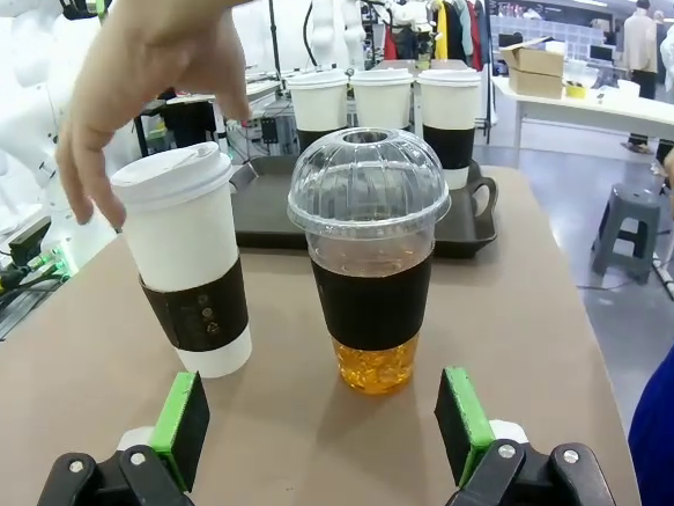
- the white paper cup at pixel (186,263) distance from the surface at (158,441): 17.1cm
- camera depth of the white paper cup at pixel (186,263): 25.4cm
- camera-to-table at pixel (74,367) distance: 32.6cm
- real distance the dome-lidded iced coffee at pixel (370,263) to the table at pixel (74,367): 30.0cm
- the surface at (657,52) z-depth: 299.3cm
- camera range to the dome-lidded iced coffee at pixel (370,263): 21.8cm
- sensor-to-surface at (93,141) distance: 20.8cm
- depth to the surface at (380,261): 21.8cm
